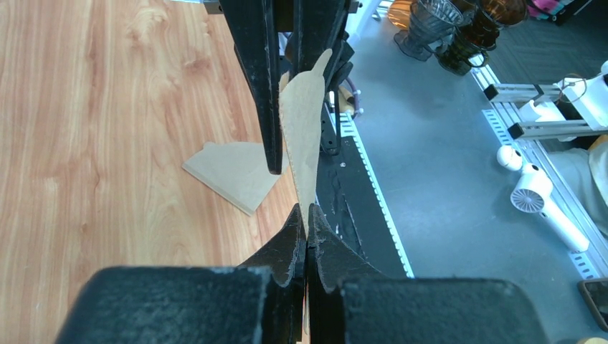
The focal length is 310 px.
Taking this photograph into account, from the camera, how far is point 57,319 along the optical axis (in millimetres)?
297

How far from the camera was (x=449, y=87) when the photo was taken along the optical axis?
68.6cm

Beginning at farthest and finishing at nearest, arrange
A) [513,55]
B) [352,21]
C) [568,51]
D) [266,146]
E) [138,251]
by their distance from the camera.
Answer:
[568,51]
[513,55]
[352,21]
[138,251]
[266,146]

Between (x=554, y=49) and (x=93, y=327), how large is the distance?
12.201 feet

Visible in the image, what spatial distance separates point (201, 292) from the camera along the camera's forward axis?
0.104 ft

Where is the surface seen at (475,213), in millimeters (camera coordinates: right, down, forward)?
(283, 67, 528)

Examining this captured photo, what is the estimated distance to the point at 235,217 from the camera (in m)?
0.399

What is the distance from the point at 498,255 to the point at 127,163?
1.870 feet

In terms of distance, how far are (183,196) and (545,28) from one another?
3.823 m

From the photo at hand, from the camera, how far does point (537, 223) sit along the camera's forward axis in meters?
0.567

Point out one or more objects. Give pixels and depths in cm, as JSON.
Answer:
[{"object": "coffee filter", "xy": [300, 115], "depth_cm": 11.6}]

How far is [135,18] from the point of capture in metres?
0.505

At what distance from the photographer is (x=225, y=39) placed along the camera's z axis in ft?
1.792

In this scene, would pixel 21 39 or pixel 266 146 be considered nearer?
pixel 266 146

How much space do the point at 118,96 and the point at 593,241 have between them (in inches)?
34.00

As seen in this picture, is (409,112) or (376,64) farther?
(376,64)

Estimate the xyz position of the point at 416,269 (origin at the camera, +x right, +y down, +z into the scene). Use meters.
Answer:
(0.152, 0.136, 0.441)

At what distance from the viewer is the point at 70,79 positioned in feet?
1.373
